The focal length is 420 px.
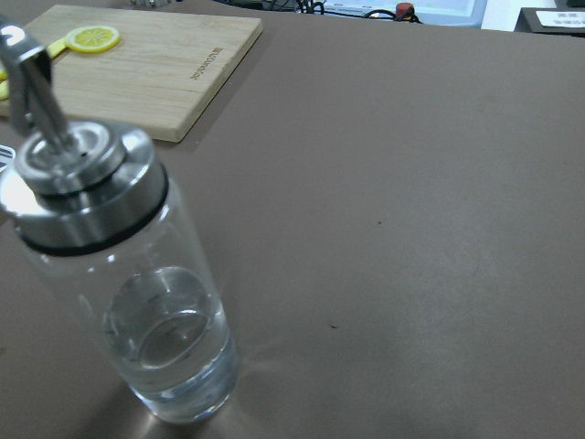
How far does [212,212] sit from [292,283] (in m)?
0.10

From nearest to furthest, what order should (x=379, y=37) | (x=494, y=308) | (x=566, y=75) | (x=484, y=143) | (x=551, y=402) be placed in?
(x=551, y=402) → (x=494, y=308) → (x=484, y=143) → (x=566, y=75) → (x=379, y=37)

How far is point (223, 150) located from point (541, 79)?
1.115ft

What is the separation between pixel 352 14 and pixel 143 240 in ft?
2.32

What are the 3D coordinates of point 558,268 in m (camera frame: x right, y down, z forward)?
(0.183, 0.035, 0.293)

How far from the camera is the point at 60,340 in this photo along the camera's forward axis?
0.919ft

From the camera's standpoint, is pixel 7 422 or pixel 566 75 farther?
pixel 566 75

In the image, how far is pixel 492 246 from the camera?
1.011 feet

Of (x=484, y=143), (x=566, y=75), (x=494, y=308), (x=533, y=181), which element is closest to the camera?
(x=494, y=308)

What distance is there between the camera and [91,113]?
42.8cm

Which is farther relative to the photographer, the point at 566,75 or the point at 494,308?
the point at 566,75

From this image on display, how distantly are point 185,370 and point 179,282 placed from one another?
0.06 meters

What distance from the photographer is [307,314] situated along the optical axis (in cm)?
28.1

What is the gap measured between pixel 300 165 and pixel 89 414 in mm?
244

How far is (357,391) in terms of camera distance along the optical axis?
0.808 feet

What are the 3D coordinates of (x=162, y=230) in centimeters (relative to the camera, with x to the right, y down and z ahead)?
(-4.7, 0.5, 15.2)

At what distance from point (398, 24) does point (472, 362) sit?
0.45 m

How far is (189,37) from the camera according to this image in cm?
52.4

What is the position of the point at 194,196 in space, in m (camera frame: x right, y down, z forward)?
(-0.085, -0.019, 0.362)

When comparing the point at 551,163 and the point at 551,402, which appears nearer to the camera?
the point at 551,402

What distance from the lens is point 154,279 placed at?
16.1 centimetres

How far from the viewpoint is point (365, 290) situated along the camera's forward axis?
11.44 inches

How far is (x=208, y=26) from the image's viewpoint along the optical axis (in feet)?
1.77
